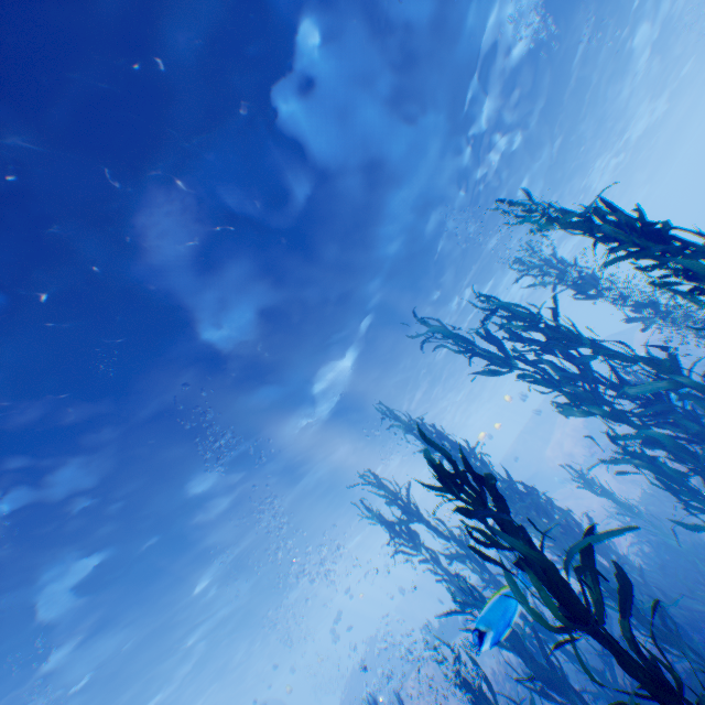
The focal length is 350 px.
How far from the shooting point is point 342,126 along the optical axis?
340 inches

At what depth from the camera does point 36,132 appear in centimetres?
507

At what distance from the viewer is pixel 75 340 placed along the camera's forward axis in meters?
6.97

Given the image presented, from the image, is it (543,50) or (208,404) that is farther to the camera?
(543,50)

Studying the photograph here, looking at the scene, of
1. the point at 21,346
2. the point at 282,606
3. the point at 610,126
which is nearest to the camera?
the point at 21,346

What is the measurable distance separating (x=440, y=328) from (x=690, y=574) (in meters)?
9.67

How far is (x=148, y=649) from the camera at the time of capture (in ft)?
55.1

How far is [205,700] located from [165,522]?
30.0 m

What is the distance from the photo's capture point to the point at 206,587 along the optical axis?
696 inches

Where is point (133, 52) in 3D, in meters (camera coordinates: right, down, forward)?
(-3.31, -4.54, 5.33)

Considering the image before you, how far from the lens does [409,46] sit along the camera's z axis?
878 cm

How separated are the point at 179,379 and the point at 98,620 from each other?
415 inches

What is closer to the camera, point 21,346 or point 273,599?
point 21,346

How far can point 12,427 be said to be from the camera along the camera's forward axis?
702 centimetres

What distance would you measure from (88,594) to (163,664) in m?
12.0

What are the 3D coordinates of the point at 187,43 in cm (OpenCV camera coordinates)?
(-267, -501, 572)

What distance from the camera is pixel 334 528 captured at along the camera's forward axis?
29297 mm

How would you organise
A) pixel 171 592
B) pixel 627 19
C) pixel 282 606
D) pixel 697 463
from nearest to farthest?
1. pixel 697 463
2. pixel 171 592
3. pixel 627 19
4. pixel 282 606

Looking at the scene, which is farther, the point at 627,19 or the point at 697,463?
the point at 627,19

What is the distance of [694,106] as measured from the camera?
41.9 meters

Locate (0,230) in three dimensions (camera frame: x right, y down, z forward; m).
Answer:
(-5.34, -1.85, 5.35)

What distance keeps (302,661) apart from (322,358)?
78.5 metres

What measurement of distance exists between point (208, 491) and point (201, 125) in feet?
38.8
